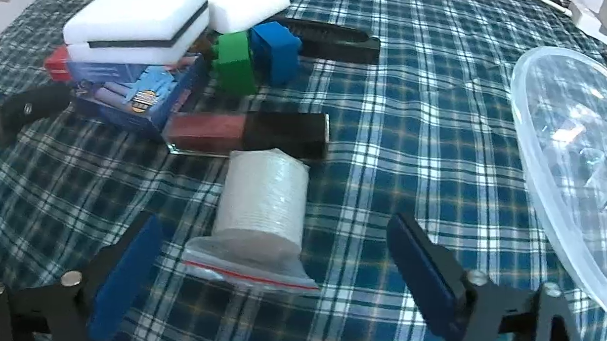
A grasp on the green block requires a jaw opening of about 24 mm.
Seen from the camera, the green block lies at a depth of 179 mm.
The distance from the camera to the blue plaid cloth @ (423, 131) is 169 mm.
